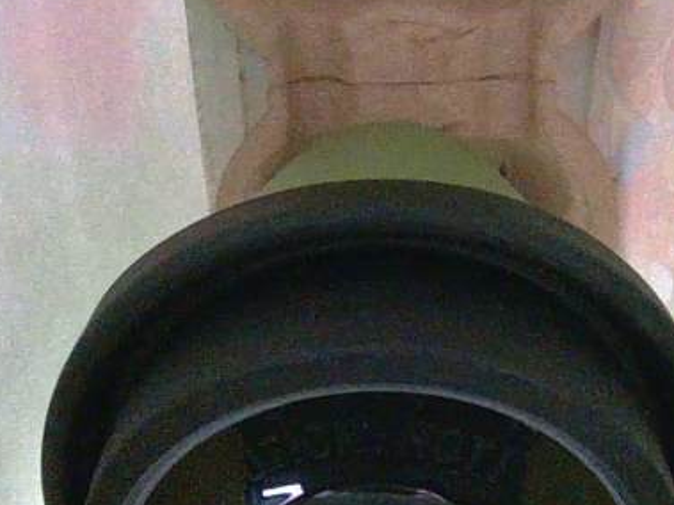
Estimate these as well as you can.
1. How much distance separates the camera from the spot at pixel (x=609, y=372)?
7.8 centimeters
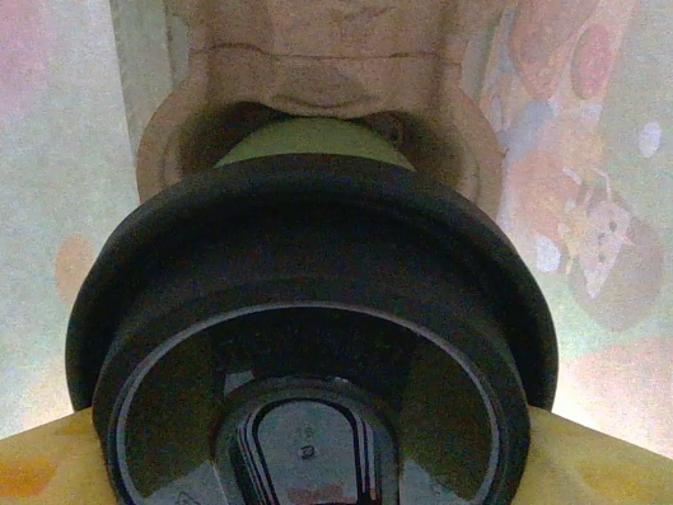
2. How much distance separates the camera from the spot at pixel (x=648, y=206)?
20.2 centimeters
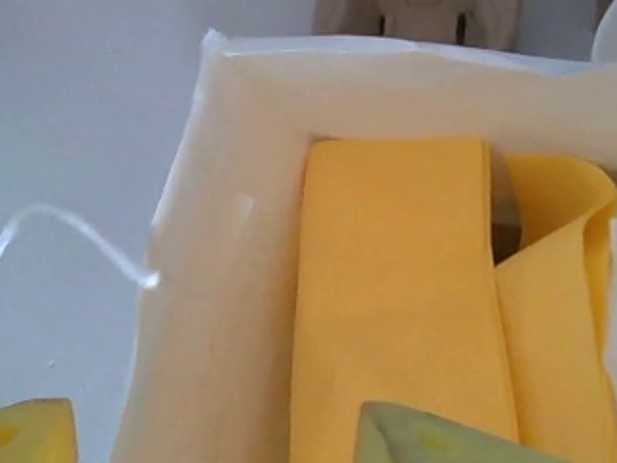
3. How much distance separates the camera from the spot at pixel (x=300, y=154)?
27.9 centimeters
